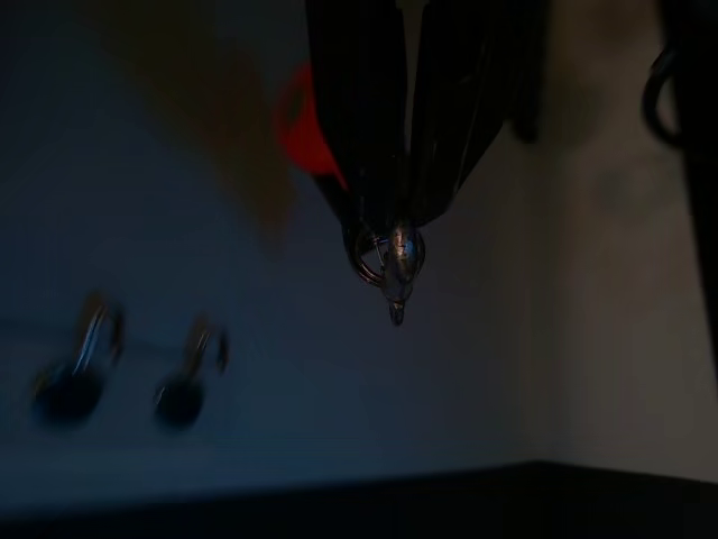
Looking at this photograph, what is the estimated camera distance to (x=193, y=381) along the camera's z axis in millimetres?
234

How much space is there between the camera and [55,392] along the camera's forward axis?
189mm

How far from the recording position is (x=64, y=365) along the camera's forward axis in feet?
0.629

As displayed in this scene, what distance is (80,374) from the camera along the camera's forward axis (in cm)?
19.6

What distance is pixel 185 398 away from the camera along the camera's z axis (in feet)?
0.755

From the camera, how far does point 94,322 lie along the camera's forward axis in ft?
0.661

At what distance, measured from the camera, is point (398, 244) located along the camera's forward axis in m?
0.104

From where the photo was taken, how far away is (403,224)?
0.101 metres
